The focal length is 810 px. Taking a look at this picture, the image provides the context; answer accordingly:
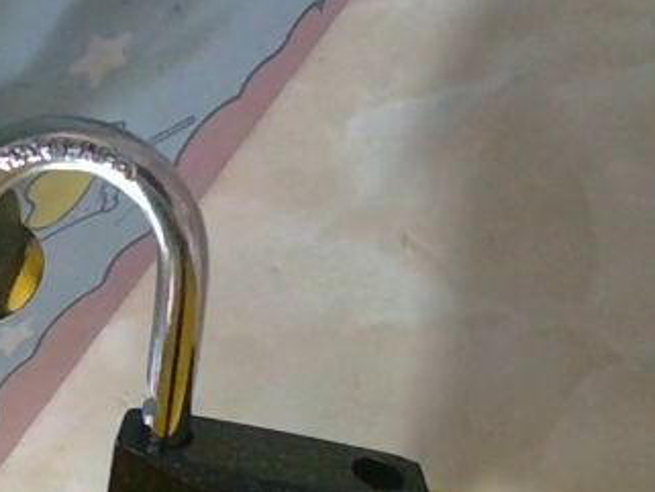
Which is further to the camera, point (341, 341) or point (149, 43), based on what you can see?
point (341, 341)

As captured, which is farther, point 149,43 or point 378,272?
point 378,272

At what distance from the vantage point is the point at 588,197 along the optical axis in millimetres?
98

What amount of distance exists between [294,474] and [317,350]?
0.03 m

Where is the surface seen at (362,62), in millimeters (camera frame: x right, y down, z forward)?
(4, -24, 108)

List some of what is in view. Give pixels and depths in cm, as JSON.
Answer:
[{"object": "table", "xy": [629, 160], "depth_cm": 9.7}]

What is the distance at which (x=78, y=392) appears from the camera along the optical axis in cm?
12.1

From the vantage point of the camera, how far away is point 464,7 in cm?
10.4

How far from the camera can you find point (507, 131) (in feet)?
0.33

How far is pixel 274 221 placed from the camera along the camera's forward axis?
0.365ft

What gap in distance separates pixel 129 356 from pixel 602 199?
0.224 ft

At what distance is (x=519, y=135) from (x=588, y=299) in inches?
0.83

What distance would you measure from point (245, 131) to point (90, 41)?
0.04 m

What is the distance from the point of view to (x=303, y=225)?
4.33 inches

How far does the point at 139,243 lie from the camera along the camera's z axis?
4.39 inches

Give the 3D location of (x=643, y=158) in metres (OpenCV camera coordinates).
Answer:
(0.035, -0.010, 0.096)

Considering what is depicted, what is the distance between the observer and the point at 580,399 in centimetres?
9.7
